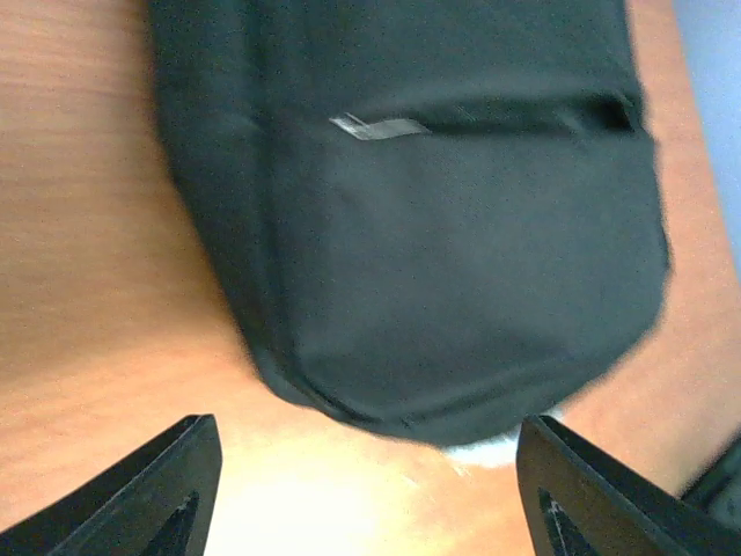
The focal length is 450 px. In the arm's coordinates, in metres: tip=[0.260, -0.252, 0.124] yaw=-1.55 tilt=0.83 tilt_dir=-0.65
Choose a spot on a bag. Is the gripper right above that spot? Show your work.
Bag: pixel (440, 232)
Spot straight below the gripper: (216, 405)
Error right in the image ≈ 0.058 m
Error up in the image ≈ 0.065 m
Image right, in the arm's axes = (cos(yaw), sin(yaw)) = (cos(-1.55), sin(-1.55)) = (0.021, -1.000)
Image up, in the arm's axes = (-sin(yaw), cos(yaw)) = (1.000, 0.021)
Move = error right * image right + error up * image up = 0.058 * (0.021, -1.000) + 0.065 * (1.000, 0.021) = (0.066, -0.057) m
Target = tip + move = (0.260, -0.252) + (0.066, -0.057) = (0.326, -0.309) m
Distance to move = sqrt(0.066^2 + (-0.057)^2) = 0.087 m
Lined up (within 0.02 m)? 0.087 >= 0.02, so no
